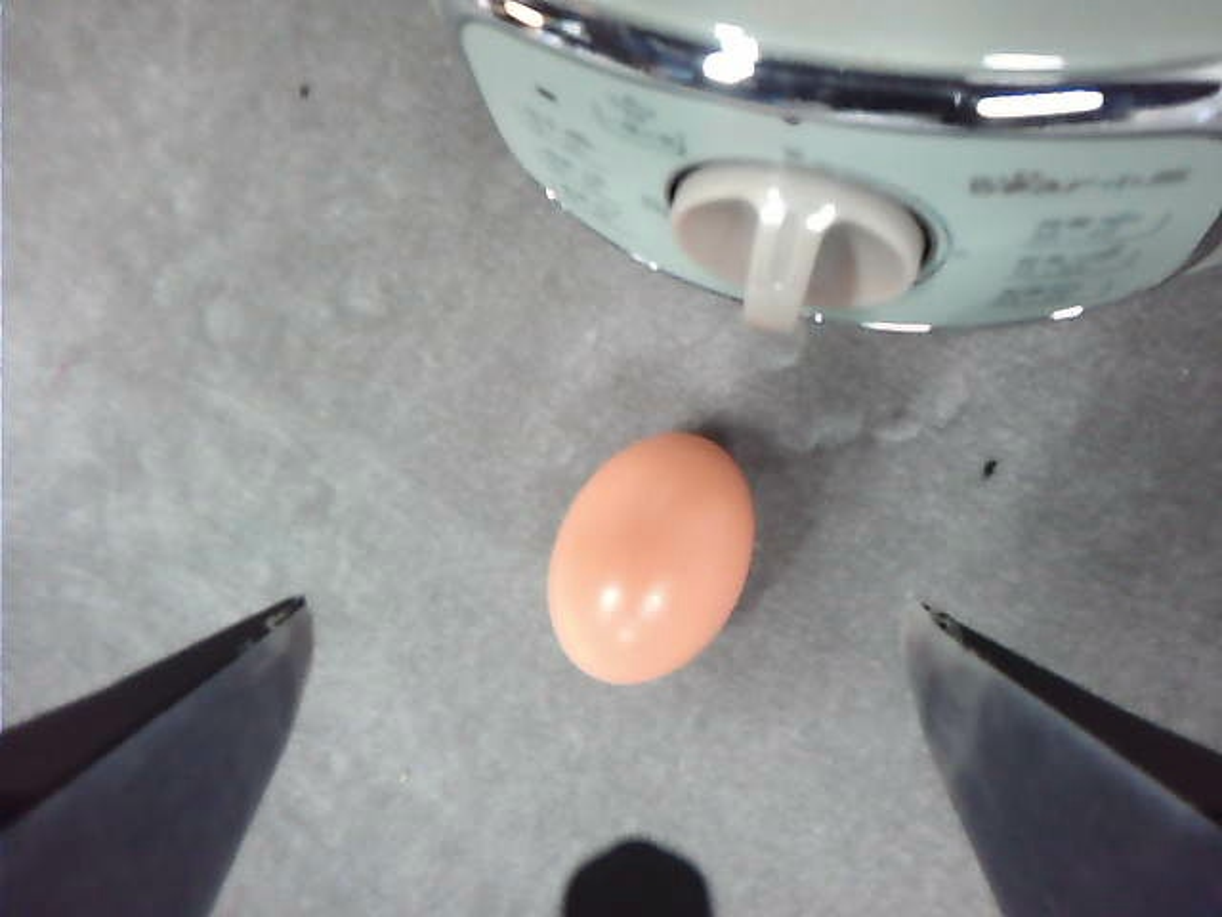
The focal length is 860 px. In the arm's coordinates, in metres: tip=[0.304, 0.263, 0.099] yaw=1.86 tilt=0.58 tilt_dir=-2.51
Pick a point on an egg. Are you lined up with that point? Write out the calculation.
Egg: at (652, 560)
Spot straight below the gripper: (673, 618)
Error right in the image ~ -0.005 m
Error up in the image ~ 0.012 m
Image right, in the arm's axes = (cos(yaw), sin(yaw)) = (cos(1.86), sin(1.86)) = (-0.285, 0.958)
Image up, in the arm's axes = (-sin(yaw), cos(yaw)) = (-0.958, -0.285)
Move = error right * image right + error up * image up = -0.005 * (-0.285, 0.958) + 0.012 * (-0.958, -0.285) = (-0.010, -0.008) m
Goal = tip + move = (0.304, 0.263) + (-0.010, -0.008) = (0.294, 0.255) m
Length of the move = sqrt((-0.010)**2 + (-0.008)**2) = 0.013 m
Lined up (within 0.02 m)? 0.013 < 0.02, so yes
